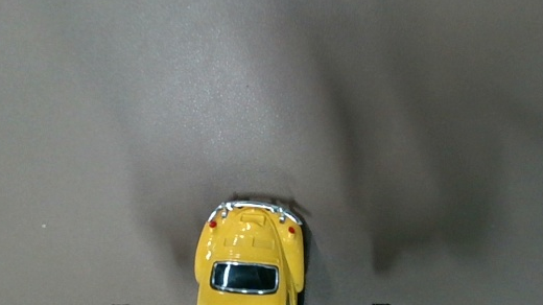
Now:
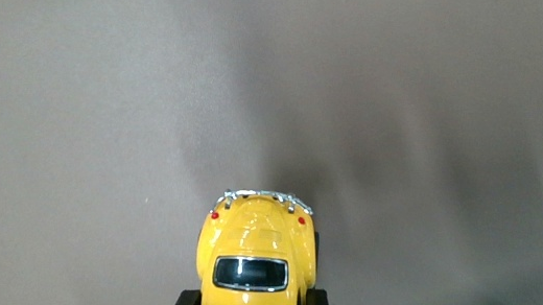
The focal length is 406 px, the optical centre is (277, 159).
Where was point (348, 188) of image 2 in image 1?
[328, 193]
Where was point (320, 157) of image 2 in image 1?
[280, 147]
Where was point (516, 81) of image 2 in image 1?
out of view
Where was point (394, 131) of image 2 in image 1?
[398, 97]
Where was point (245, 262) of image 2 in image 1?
moved
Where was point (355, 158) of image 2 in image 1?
[337, 146]
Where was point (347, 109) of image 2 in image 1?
[317, 67]
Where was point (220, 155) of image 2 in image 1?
[132, 153]
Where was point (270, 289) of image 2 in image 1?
moved
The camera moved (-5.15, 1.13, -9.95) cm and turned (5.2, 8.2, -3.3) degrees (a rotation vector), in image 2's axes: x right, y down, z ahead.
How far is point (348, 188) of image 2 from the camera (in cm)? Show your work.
Same point in image 1: (328, 193)
Lens distortion: small
With the camera's turn undone = (328, 193) rotated by (-5.2, -8.2, 3.3) degrees = (267, 231)
Parallax in x = 267 - 348 = -81 px
Pixels from centre = 267 - 277 = -10 px
Depth = (focal length * move right - pixels from centre * move ahead) / parallax = (406 * (-5.15) - (-10) * (-9.95)) / (-81) = (-2090.9 - 99.5) / (-81) = -2190.4 / (-81) = 27.0 cm
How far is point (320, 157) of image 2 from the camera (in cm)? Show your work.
Same point in image 1: (280, 147)
Lens distortion: small
With the camera's turn undone = (280, 147) rotated by (-5.2, -8.2, 3.3) degrees = (221, 182)
Parallax in x = 221 - 320 = -99 px
Pixels from centre = 221 - 277 = -56 px
Depth = (focal length * move right - pixels from centre * move ahead) / parallax = (406 * (-5.15) - (-56) * (-9.95)) / (-99) = (-2090.9 - 557.2) / (-99) = -2648.1 / (-99) = 26.7 cm
